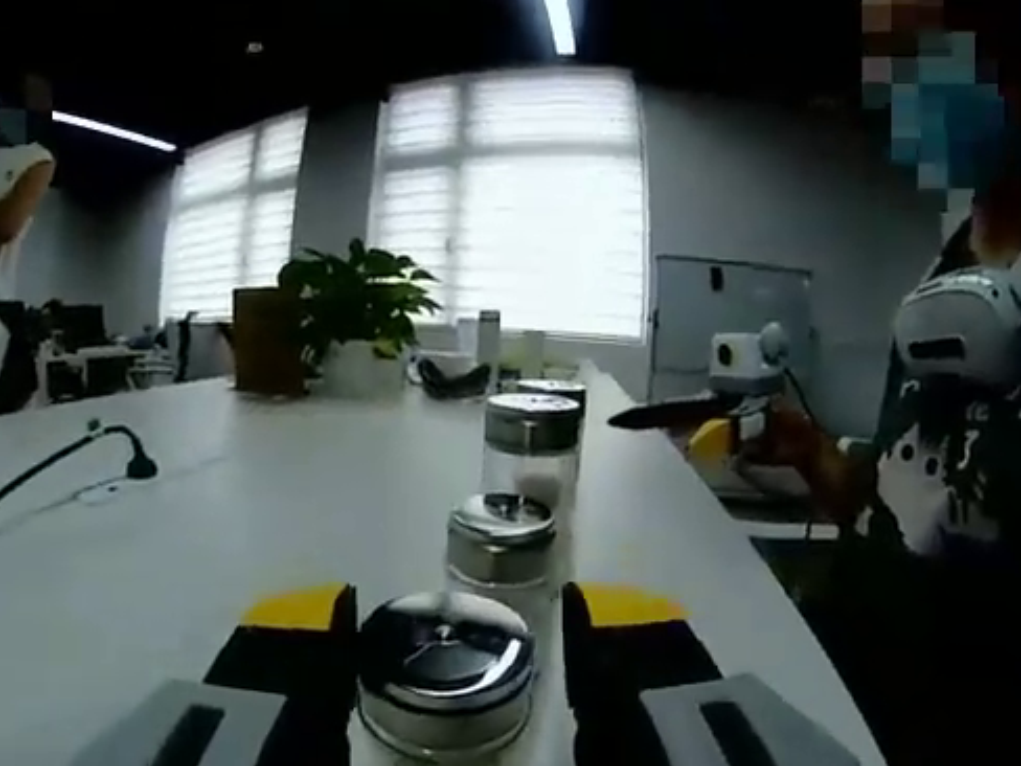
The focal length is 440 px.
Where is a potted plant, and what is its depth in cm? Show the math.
Position in the image: (362, 298)
Edges: (301, 331), (434, 303)
Apparent size = sqrt((434 - 301)^2 + (331 - 303)^2) = 136 px
Physical size: about 32.4 cm
Depth = focal length * physical size / apparent size = 440 * 32.4 / 136 = 104.8 cm
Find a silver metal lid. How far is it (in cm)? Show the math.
Position in the image: (526, 423)
Edges: (486, 423), (580, 423)
Apparent size = 580 - 486 = 94 px
Physical size: about 5.4 cm
Depth = focal length * physical size / apparent size = 440 * 5.4 / 94 = 25.3 cm
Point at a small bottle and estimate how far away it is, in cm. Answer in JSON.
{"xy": [446, 658], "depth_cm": 10.5}
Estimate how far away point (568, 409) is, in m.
0.242
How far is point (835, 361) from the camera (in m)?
1.835
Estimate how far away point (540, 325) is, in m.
2.532
